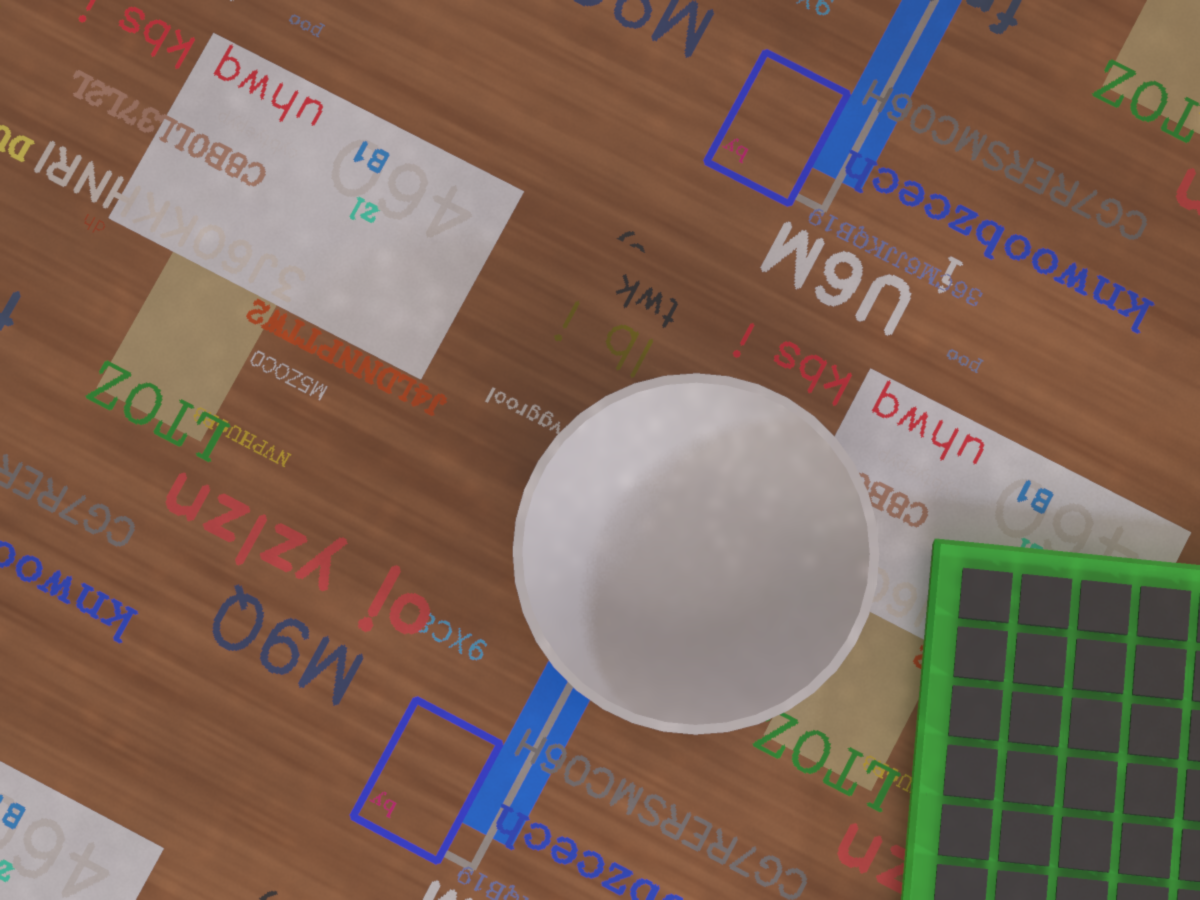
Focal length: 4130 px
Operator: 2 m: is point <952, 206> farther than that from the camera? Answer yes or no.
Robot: No
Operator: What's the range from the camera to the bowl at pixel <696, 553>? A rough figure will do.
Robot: 1.3 m
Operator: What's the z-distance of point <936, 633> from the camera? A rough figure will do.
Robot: 1.3 m
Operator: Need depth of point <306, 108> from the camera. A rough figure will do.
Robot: 1.4 m
